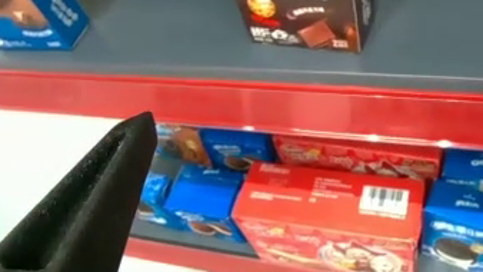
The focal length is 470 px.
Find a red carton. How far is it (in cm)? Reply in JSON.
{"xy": [323, 219], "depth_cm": 58.7}
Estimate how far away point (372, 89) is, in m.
0.326
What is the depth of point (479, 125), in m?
0.315
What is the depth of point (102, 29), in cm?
42.1
